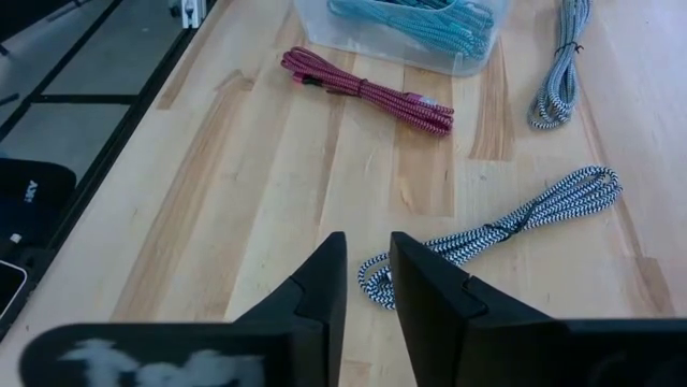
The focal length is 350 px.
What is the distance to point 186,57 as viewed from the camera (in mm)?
361

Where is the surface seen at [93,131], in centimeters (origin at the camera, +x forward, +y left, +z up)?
(157.7, 113.0, 27.0)

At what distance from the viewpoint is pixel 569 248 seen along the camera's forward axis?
0.669 feet

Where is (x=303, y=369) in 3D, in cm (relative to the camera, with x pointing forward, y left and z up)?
(4.3, 0.5, -2.2)

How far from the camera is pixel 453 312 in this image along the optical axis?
0.062 m

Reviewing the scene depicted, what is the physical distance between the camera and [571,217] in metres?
0.207

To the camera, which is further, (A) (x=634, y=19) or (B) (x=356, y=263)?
(A) (x=634, y=19)

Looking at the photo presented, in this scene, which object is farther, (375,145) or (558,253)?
(375,145)

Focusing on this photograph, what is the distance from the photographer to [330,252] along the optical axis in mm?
89

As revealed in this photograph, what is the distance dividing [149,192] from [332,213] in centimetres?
14.5

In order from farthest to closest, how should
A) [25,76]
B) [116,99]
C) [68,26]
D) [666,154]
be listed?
[68,26] > [25,76] > [116,99] > [666,154]

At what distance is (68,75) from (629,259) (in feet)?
7.940

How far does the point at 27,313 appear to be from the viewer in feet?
0.740

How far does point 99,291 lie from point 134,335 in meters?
0.245

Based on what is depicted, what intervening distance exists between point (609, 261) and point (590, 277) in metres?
0.016

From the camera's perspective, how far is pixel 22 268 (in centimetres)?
22.5

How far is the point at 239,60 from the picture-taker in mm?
346
